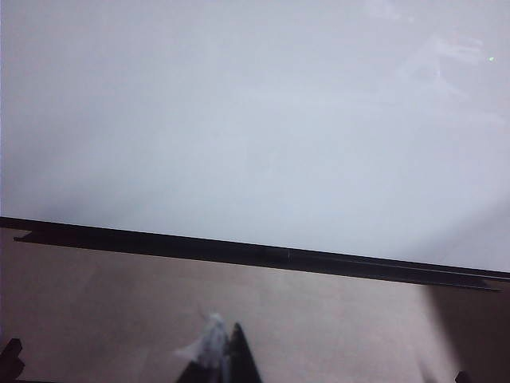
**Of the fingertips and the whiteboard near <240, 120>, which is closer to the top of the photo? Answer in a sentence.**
The whiteboard near <240, 120> is closer to the top edge than the fingertips.

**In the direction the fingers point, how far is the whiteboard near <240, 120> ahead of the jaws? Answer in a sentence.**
The fingertips would draw level with the whiteboard near <240, 120> after a forward move of 32.0 centimeters.

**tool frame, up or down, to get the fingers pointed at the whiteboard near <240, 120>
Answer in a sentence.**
To aim directly at the whiteboard near <240, 120>, the end effector must shift, in its own frame, down.

